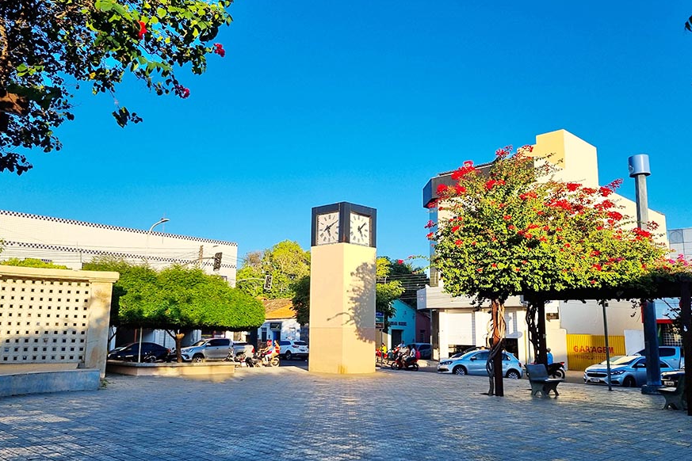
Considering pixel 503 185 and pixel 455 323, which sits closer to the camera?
pixel 503 185

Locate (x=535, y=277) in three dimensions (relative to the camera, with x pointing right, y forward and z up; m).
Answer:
(4.43, 13.72, -1.10)

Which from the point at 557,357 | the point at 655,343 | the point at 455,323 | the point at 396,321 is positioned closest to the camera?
the point at 655,343

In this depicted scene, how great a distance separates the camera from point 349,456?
23.3 feet

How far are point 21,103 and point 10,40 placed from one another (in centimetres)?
73

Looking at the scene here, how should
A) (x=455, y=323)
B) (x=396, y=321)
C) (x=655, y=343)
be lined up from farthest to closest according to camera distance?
(x=396, y=321) > (x=455, y=323) > (x=655, y=343)

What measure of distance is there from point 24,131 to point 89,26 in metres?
2.61

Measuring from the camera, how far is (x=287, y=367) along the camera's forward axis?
2698 cm

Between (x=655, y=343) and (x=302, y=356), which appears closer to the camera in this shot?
(x=655, y=343)

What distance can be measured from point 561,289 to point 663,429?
498 cm

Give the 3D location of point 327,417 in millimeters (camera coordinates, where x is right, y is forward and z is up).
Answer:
(-328, 10478, -3362)

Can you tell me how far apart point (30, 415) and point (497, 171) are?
11179 mm

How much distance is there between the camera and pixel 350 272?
76.9ft

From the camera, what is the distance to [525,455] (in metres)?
7.30

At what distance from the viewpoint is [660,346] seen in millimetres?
26212

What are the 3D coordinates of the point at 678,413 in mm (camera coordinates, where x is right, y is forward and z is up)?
(6813, 12055, -3757)

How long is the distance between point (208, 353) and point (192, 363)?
43.9ft

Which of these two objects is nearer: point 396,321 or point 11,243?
point 11,243

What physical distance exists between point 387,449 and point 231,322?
15609mm

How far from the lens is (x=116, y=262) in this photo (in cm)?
3398

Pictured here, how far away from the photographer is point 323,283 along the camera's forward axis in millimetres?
23754

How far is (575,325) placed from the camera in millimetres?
33921

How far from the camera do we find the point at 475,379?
70.9 ft
